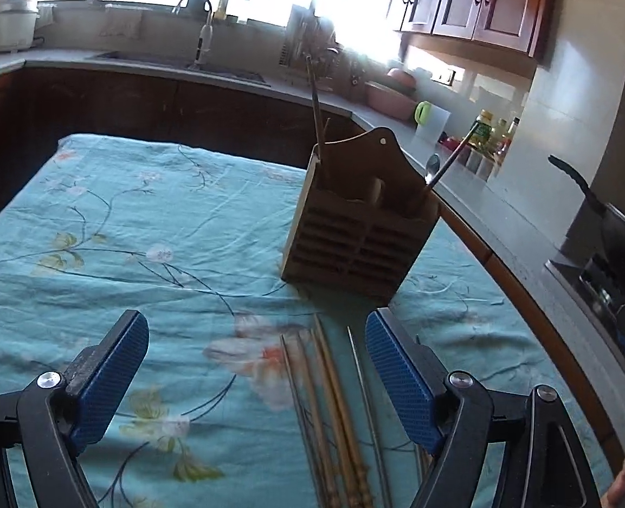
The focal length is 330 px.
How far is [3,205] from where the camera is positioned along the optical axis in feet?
3.054

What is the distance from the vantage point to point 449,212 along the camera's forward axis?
0.743 meters

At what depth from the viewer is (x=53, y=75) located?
0.873 metres

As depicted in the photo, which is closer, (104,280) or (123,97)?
(104,280)

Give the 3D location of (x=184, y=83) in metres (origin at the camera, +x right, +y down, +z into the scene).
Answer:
(-0.466, -0.640, 1.072)

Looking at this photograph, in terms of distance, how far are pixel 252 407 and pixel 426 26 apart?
5.227 ft

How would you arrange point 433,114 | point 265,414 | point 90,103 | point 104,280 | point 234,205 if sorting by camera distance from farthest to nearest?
point 433,114 > point 90,103 > point 234,205 > point 104,280 > point 265,414

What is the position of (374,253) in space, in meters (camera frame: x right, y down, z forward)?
(0.068, 0.000, 0.364)

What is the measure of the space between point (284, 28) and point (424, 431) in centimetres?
182.4

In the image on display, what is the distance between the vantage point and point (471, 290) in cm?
50.0

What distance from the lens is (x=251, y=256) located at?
389 millimetres

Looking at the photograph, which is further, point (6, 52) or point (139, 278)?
point (6, 52)

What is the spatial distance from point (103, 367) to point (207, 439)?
16.4 centimetres

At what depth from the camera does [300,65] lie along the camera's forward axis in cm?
145.9

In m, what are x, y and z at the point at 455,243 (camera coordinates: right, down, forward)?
(0.290, -0.015, 0.632)

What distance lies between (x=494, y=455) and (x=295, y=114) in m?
1.279

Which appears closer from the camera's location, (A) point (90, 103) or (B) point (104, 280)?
(B) point (104, 280)

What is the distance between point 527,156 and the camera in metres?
0.838

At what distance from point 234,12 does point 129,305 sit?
68.57 inches

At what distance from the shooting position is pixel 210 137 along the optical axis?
1227mm

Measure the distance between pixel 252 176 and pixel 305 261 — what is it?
26.3 centimetres

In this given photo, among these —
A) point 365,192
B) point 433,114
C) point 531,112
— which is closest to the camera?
point 365,192

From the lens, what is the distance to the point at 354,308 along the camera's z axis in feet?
1.237
